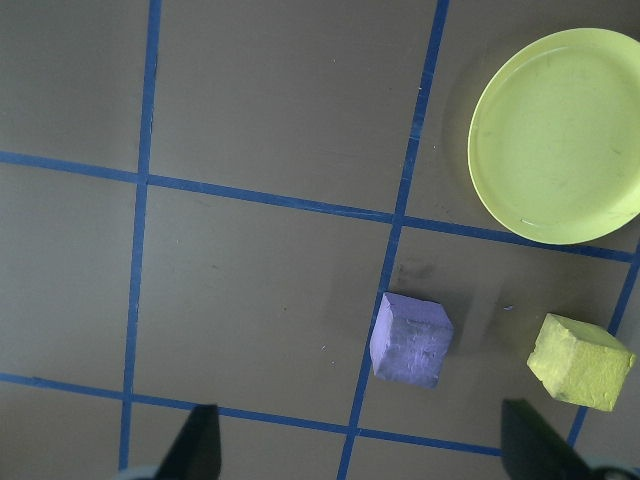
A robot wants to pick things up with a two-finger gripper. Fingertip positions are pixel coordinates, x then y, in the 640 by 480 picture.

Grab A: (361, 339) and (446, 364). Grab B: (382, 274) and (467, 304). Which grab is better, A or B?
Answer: A

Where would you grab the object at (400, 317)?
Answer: [[363, 349], [453, 319]]

